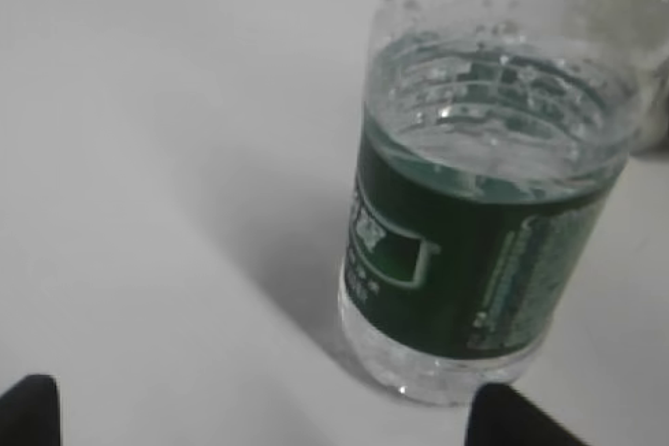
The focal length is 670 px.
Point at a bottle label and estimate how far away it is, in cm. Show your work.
Location: (456, 275)
Endpoints: (349, 232), (569, 277)
Apparent size = √((569 − 349)² + (277 − 232)²) = 225 px
Real size ≈ 5.0 cm
Distance = focal length × real size ÷ apparent size = 670 × 5.0 ÷ 225 = 14.9 cm
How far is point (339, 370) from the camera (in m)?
0.193
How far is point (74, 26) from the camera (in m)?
0.344
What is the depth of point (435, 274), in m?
0.147
